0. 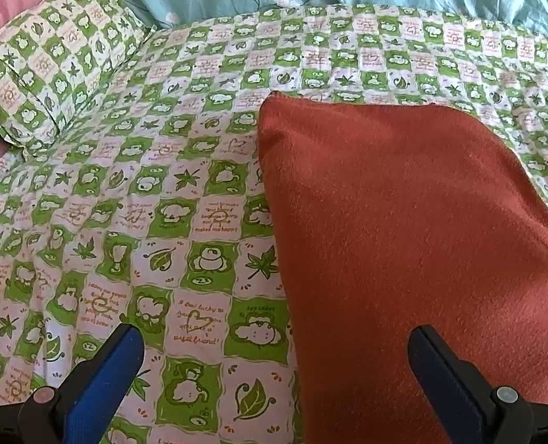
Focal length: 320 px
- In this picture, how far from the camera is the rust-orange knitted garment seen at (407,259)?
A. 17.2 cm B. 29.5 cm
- A.
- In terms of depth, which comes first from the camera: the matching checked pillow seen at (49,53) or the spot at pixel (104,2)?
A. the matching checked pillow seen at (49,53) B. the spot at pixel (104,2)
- A.
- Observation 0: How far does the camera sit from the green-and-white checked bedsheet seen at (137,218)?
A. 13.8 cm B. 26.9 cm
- B.
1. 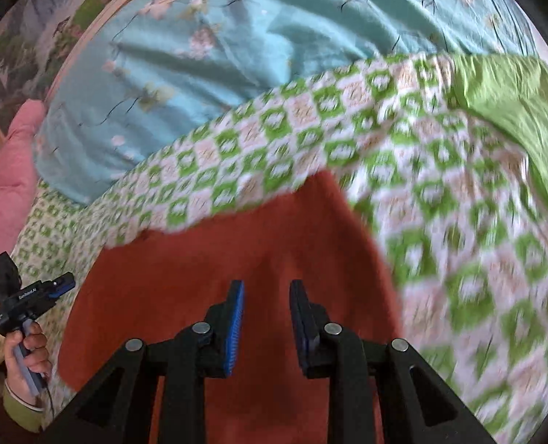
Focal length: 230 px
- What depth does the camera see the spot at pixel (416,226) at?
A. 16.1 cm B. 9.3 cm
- A.
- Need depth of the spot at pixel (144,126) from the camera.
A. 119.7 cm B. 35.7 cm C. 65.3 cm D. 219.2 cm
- B.
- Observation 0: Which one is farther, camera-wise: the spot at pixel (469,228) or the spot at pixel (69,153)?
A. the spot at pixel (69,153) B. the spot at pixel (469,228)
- A.
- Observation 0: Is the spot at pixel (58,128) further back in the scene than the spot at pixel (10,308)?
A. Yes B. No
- A.
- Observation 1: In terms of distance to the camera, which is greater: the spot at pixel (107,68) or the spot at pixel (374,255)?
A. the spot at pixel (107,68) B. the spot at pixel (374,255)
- A.
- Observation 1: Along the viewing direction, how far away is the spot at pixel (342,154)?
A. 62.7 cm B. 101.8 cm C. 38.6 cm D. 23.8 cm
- D.
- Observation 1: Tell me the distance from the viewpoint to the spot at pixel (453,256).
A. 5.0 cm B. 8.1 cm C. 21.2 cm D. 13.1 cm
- D.
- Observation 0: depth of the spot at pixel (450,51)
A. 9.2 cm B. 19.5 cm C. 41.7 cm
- C.
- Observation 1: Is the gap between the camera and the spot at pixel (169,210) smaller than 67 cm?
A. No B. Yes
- B.
